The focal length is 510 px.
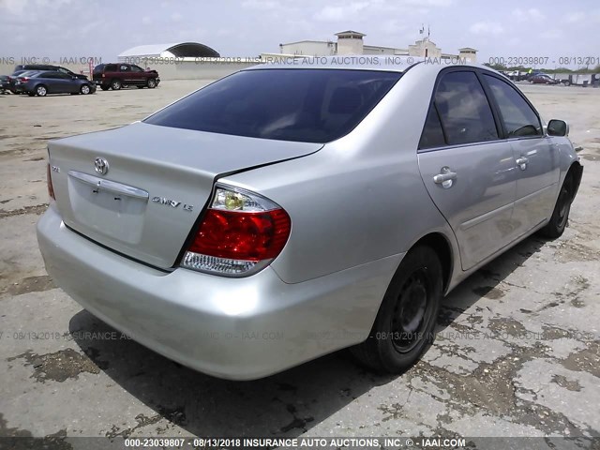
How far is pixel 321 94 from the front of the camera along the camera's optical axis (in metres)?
2.79

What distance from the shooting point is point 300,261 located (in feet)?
6.57

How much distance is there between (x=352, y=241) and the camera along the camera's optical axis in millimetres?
2191

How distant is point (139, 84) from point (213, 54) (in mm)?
38071

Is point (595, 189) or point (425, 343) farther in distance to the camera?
point (595, 189)

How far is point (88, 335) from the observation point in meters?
3.12

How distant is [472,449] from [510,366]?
0.80 metres

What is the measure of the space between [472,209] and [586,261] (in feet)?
7.54

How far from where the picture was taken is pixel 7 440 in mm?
2258

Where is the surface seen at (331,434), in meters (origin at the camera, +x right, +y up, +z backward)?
(0.14, -0.96, -2.32)

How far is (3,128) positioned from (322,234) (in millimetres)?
13907

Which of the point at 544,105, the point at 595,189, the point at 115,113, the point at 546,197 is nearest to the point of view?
the point at 546,197

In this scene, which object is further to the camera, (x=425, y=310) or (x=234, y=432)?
(x=425, y=310)

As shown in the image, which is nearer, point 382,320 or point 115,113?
point 382,320

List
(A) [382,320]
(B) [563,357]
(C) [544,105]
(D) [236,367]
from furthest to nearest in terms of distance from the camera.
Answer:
1. (C) [544,105]
2. (B) [563,357]
3. (A) [382,320]
4. (D) [236,367]

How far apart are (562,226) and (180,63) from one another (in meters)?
50.7

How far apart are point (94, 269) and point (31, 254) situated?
246 cm

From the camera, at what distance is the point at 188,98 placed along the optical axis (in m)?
3.34

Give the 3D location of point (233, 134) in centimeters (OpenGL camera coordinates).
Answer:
(-33, 45, -254)

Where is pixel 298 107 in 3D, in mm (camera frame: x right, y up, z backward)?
(-8, 635, -2725)

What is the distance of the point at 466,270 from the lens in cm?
321

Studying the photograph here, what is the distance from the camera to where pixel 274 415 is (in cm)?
244

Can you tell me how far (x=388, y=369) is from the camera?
2.68m
